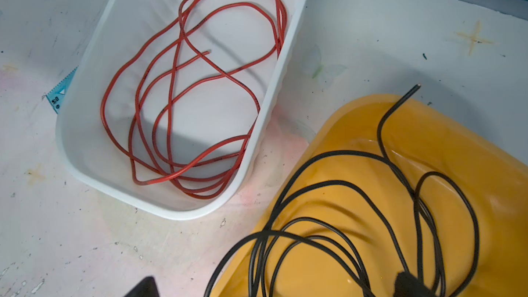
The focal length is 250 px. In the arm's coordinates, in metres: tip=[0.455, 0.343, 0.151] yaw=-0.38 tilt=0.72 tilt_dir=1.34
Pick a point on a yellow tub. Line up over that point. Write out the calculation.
Yellow tub: pixel (525, 220)
Going straight down, the gripper lands at: (290, 244)
Gap right in the picture ≈ 0.162 m
Gap up in the picture ≈ 0.020 m
Picture right, in the arm's axes = (cos(yaw), sin(yaw)) = (cos(-0.38), sin(-0.38)) = (0.929, -0.371)
Picture up, in the arm's axes = (-sin(yaw), cos(yaw)) = (0.371, 0.929)
Move = gap right × picture right + gap up × picture up = 0.162 × (0.929, -0.371) + 0.020 × (0.371, 0.929) = (0.158, -0.042) m
Goal = tip + move = (0.455, 0.343) + (0.158, -0.042) = (0.613, 0.301) m
Distance to move = √(0.158² + (-0.042)²) = 0.163 m
Lined up before moving (within 0.02 m)? 0.163 ≥ 0.02, so no
